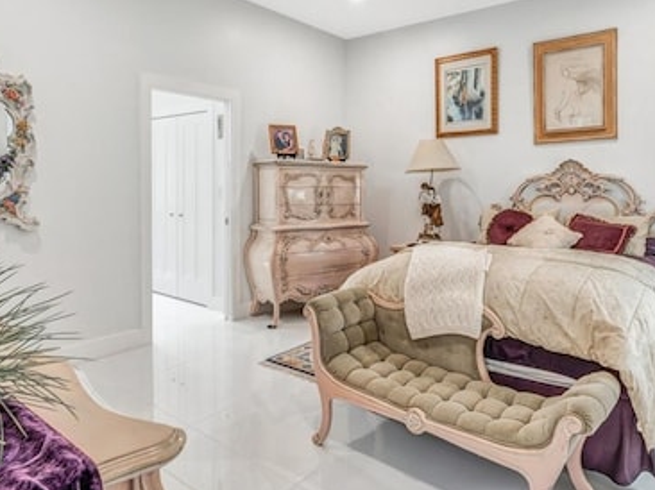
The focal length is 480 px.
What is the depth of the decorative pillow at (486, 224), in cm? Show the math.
Endpoints: (498, 204), (478, 241)
Actual size ≈ 39.0 cm
Size in the image = √((498 − 478)² + (241 − 204)²) = 42 px
Depth = focal length × actual size / size in the image = 480 × 39.0 / 42 = 445.7 cm
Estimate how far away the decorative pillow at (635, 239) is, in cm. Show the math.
Endpoints: (607, 220), (650, 220)
Actual size ≈ 31.7 cm
Size in the image = 650 − 607 = 43 px
Depth = focal length × actual size / size in the image = 480 × 31.7 / 43 = 353.9 cm
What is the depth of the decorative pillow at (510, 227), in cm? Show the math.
Endpoints: (487, 243), (523, 211)
Actual size ≈ 39.9 cm
Size in the image = √((523 − 487)² + (243 − 211)²) = 48 px
Depth = focal length × actual size / size in the image = 480 × 39.9 / 48 = 399.0 cm
